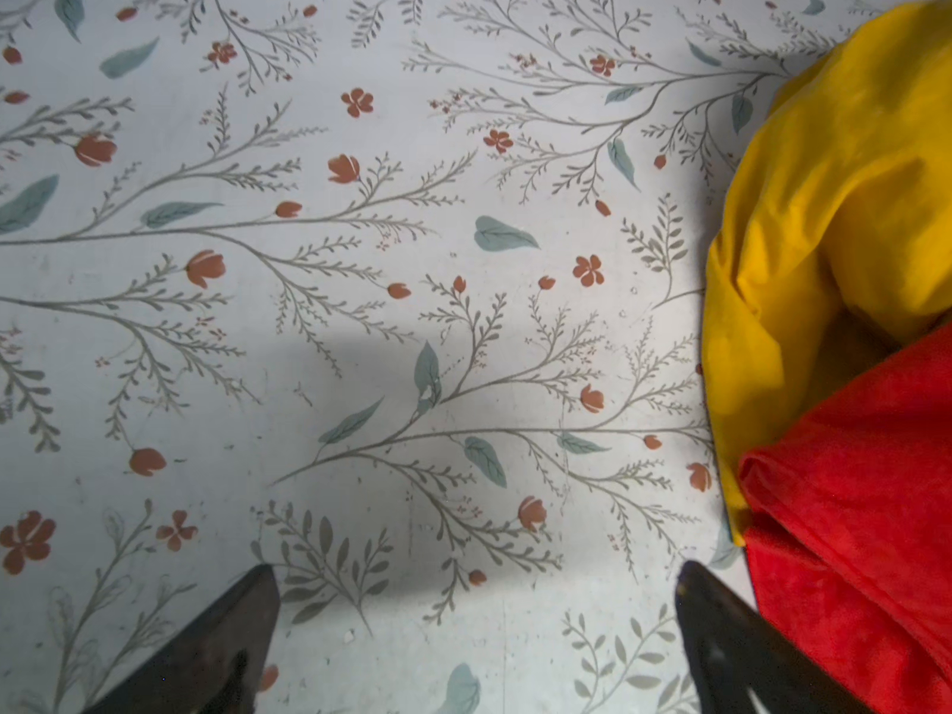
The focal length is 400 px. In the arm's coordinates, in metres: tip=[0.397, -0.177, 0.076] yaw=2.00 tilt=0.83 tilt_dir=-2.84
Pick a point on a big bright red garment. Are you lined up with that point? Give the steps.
Big bright red garment: pixel (898, 544)
Where the gripper would land if lowered vertically: (449, 562)
Gap right in the picture ≈ 0.137 m
Gap up in the picture ≈ 0.006 m
Picture right, in the arm's axes = (cos(yaw), sin(yaw)) = (cos(2.00), sin(2.00)) = (-0.416, 0.909)
Picture up, in the arm's axes = (-sin(yaw), cos(yaw)) = (-0.909, -0.416)
Move = gap right × picture right + gap up × picture up = 0.137 × (-0.416, 0.909) + 0.006 × (-0.909, -0.416) = (-0.062, 0.122) m
Goal = tip + move = (0.397, -0.177) + (-0.062, 0.122) = (0.335, -0.055) m
Length of the move = √((-0.062)² + 0.122²) = 0.137 m
Lined up (within 0.02 m)? 0.137 ≥ 0.02, so no
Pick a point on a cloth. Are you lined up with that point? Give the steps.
Cloth: pixel (886, 219)
Where the gripper would land if lowered vertically: (449, 562)
Gap right in the picture ≈ 0.153 m
Gap up in the picture ≈ 0.109 m
Picture right, in the arm's axes = (cos(yaw), sin(yaw)) = (cos(2.00), sin(2.00)) = (-0.416, 0.909)
Picture up, in the arm's axes = (-sin(yaw), cos(yaw)) = (-0.909, -0.416)
Move = gap right × picture right + gap up × picture up = 0.153 × (-0.416, 0.909) + 0.109 × (-0.909, -0.416) = (-0.163, 0.094) m
Goal = tip + move = (0.397, -0.177) + (-0.163, 0.094) = (0.234, -0.083) m
Length of the move = √((-0.163)² + 0.094²) = 0.188 m
Lined up (within 0.02 m)? 0.188 ≥ 0.02, so no
